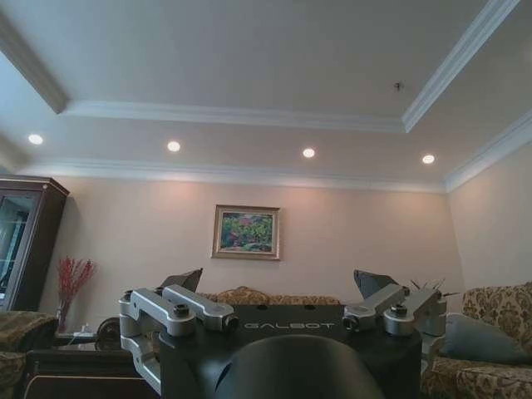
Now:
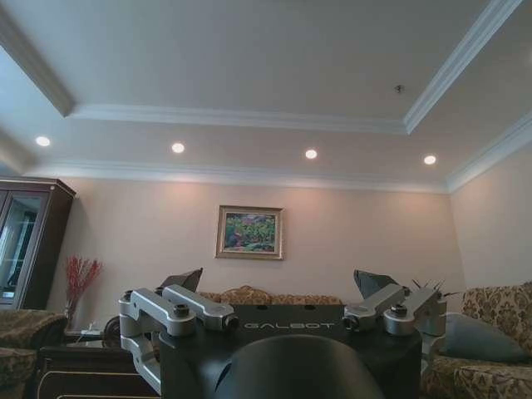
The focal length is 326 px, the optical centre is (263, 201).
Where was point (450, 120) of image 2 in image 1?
[449, 118]
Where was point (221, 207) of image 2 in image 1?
[218, 206]
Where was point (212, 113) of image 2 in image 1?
[208, 111]
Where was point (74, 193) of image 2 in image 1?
[67, 192]
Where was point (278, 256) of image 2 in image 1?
[276, 256]
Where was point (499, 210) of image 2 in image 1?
[498, 210]
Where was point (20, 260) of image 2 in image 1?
[12, 261]
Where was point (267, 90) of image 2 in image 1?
[264, 87]
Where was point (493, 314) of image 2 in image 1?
[494, 314]
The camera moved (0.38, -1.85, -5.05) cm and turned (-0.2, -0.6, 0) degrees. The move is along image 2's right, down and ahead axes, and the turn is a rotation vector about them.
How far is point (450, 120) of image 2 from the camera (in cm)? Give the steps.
Match in image 1: (449, 118)
Lens distortion: small
Corrected for the turn = (449, 118) rotated by (0.2, 0.6, 0) degrees = (454, 116)
Shift in x = 454 - 450 = 4 px, too small to triangulate
Depth ≈ 297.9 cm
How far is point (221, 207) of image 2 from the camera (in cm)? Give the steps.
Match in image 1: (218, 206)
Lens distortion: small
Corrected for the turn = (218, 206) rotated by (0.2, 0.6, 0) degrees = (221, 205)
Shift in y = 205 - 207 = -2 px, too small to triangulate
Depth ≈ 377.4 cm
